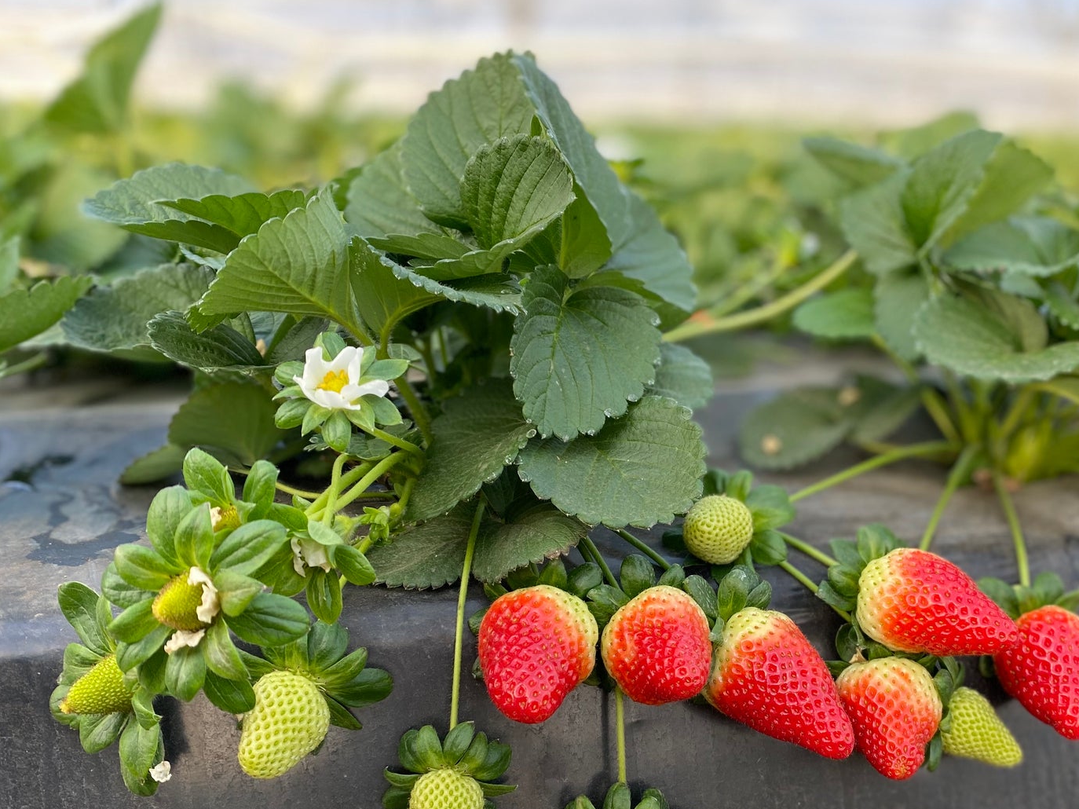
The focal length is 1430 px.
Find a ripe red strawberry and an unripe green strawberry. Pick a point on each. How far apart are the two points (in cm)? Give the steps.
Ripe red strawberry: at (929, 607), depth ≈ 38.4 cm
Unripe green strawberry: at (446, 786), depth ≈ 36.0 cm
Offset in the image plane ≈ 13.3 cm
Depth offset = 38.4 - 36.0 = 2.4 cm
Distance = √(offset in the image plane² + depth offset²) = √(13.3² + 2.4²) = 13.5 cm
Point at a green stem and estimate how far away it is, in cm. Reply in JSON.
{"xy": [463, 613], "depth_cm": 38.4}
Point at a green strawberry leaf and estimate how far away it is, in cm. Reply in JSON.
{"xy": [992, 344], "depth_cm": 46.3}
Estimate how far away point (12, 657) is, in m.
0.361
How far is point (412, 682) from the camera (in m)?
0.382
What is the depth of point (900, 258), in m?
0.497
